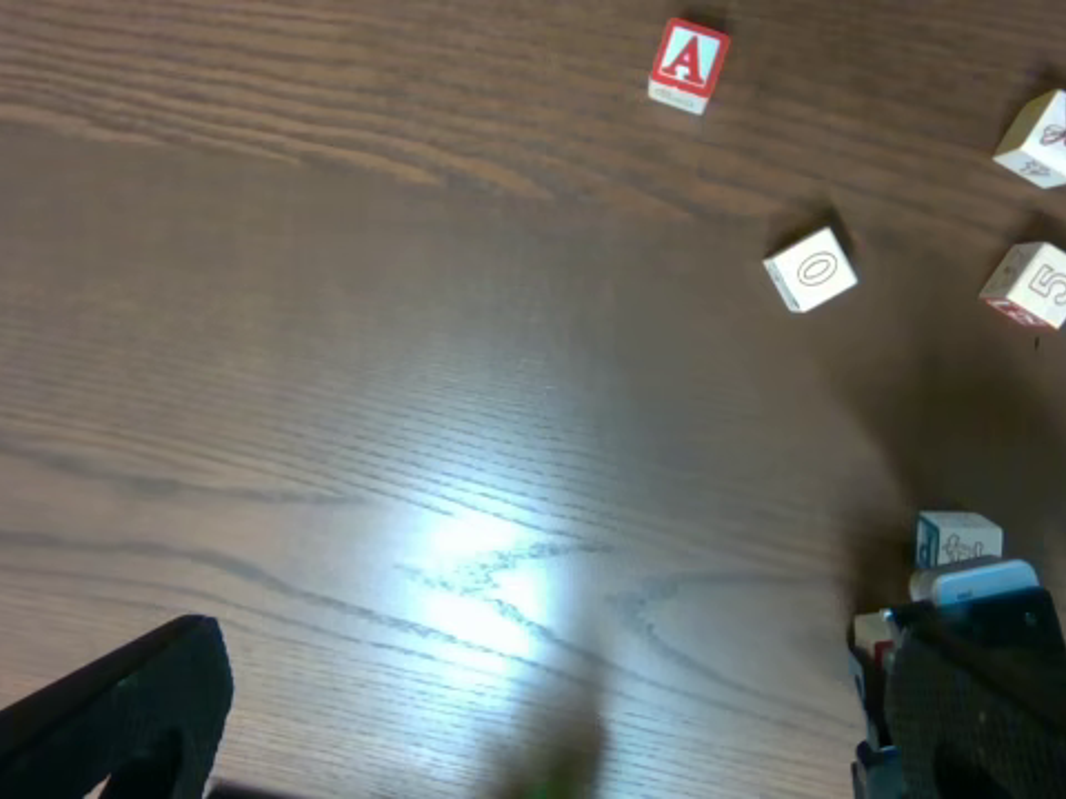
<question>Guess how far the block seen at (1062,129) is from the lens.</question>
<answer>roughly 32.3 cm</answer>
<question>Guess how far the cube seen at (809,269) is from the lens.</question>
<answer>roughly 34.3 cm</answer>
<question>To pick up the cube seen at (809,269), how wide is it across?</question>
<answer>roughly 3.4 cm</answer>
